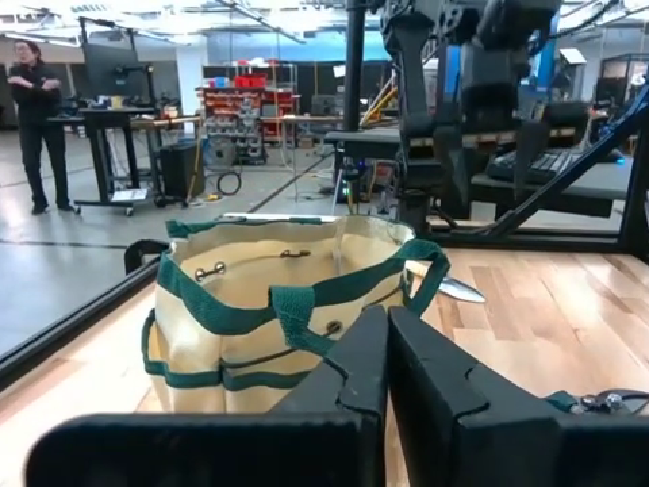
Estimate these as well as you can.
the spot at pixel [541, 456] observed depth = 3.8 centimeters
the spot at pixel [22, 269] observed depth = 239.5 centimeters
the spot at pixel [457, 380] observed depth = 6.7 centimeters
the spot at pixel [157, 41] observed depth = 414.2 centimeters
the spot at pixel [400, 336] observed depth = 8.7 centimeters
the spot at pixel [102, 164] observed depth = 343.8 centimeters
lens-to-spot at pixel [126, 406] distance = 35.0 centimeters
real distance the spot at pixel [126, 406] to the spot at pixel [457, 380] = 35.1 centimeters
